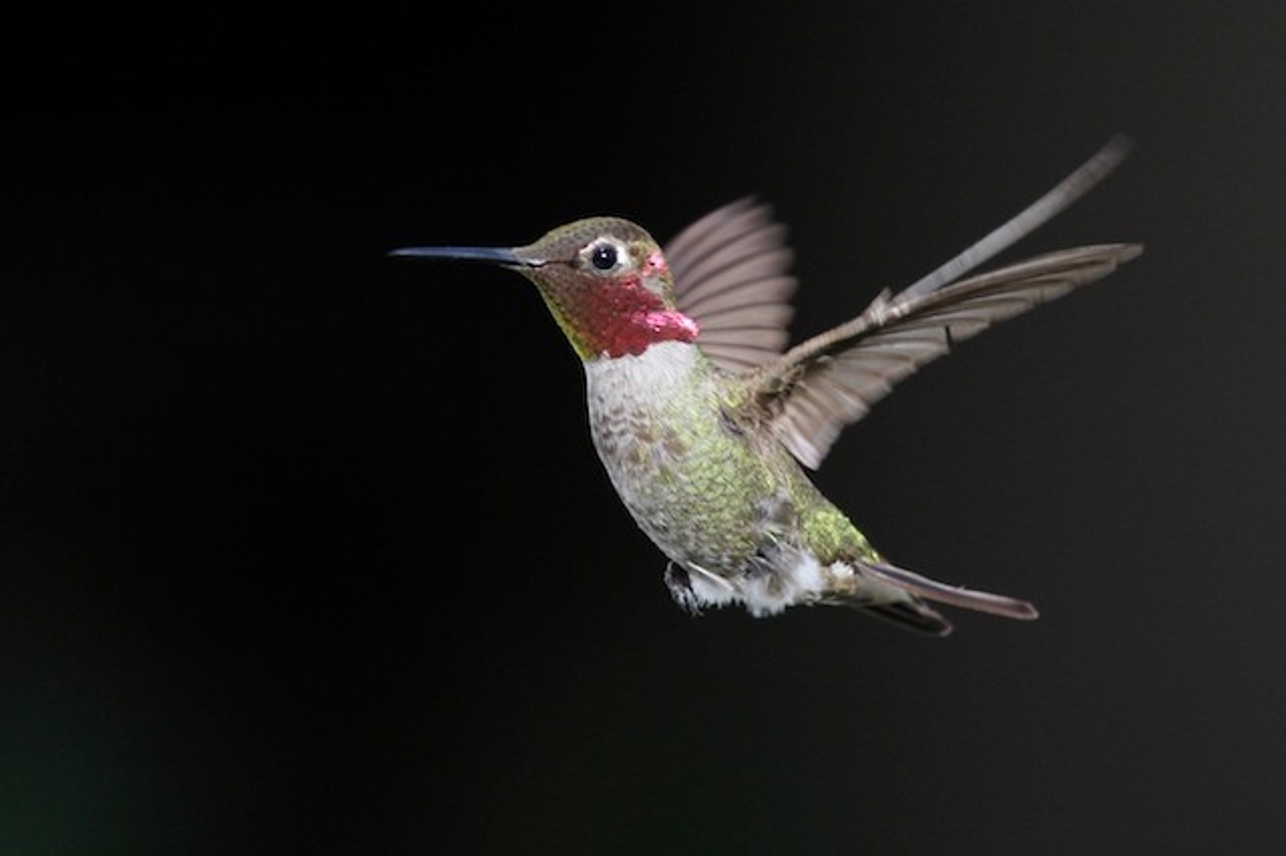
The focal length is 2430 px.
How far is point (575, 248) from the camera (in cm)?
28.0
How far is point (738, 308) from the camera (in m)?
0.36
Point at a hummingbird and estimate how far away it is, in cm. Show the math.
Position in the image: (764, 396)
Edges: (390, 252), (1138, 252)
Size in pixels = 1138 − 390 = 748 px
Actual size ≈ 9.3 cm
Depth = focal length × actual size ÷ size in pixels = 2430 × 9.3 ÷ 748 = 30.2 cm
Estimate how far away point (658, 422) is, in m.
0.29
